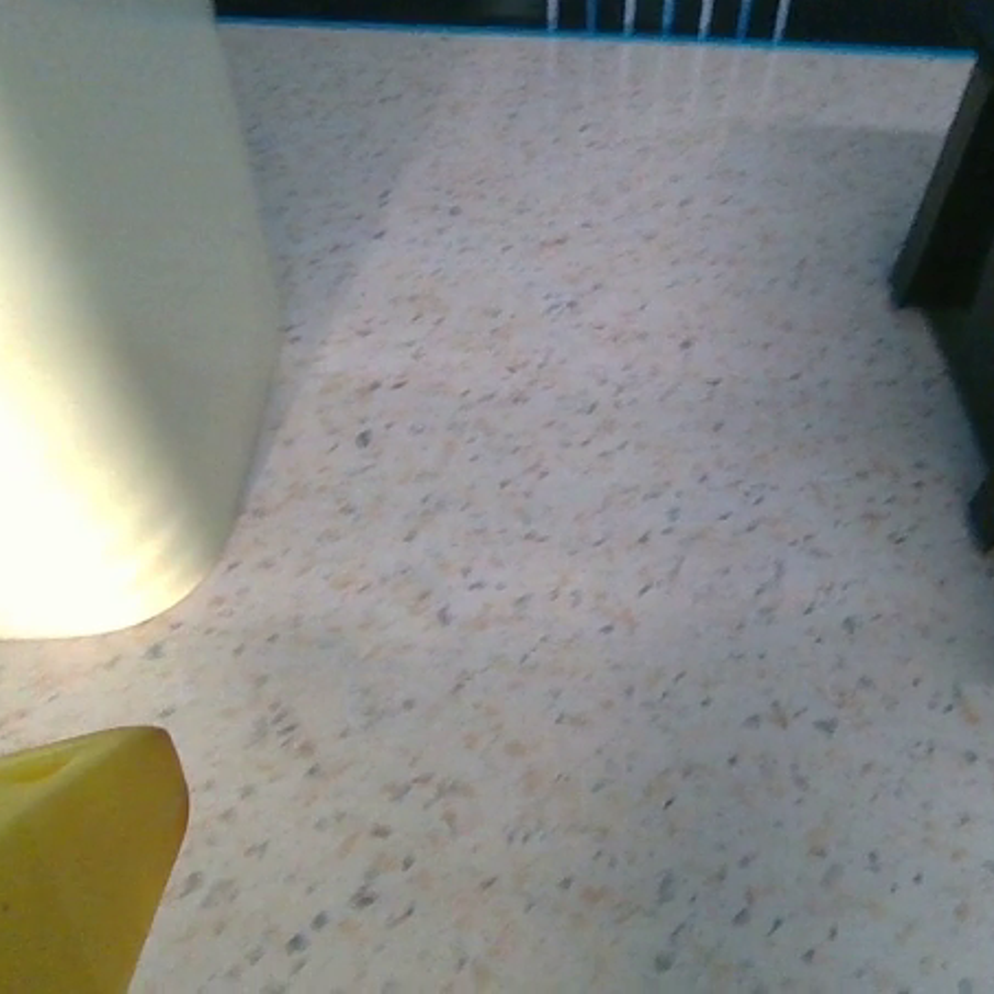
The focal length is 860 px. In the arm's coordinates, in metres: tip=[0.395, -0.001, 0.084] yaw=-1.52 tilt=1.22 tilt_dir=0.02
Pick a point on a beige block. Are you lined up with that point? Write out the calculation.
Beige block: at (44, 273)
Where the gripper would land if it went straight down: (573, 950)
Gap right in the image ≈ -0.085 m
Gap up in the image ≈ 0.067 m
Image right, in the arm's axes = (cos(yaw), sin(yaw)) = (cos(-1.52), sin(-1.52)) = (0.051, -0.999)
Image up, in the arm's axes = (-sin(yaw), cos(yaw)) = (0.999, 0.051)
Move = gap right × image right + gap up × image up = -0.085 × (0.051, -0.999) + 0.067 × (0.999, 0.051) = (0.063, 0.088) m
Target = tip + move = (0.395, -0.001) + (0.063, 0.088) = (0.458, 0.087) m
Distance to move = √(0.063² + 0.088²) = 0.108 m
Lined up (within 0.02 m)? 0.108 ≥ 0.02, so no
